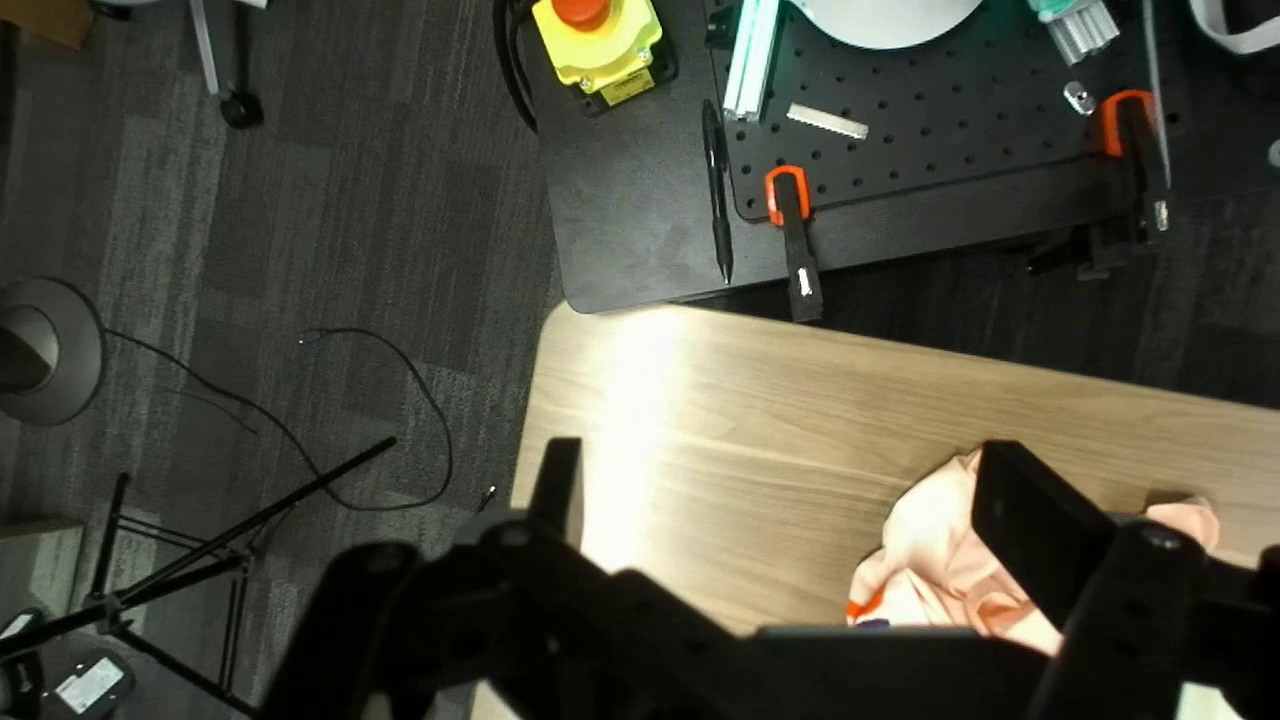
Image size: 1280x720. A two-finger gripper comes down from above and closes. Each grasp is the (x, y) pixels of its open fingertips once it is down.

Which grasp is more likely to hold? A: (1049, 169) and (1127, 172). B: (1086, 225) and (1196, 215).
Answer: B

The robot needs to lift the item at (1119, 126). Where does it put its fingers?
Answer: [[1103, 173], [1170, 165]]

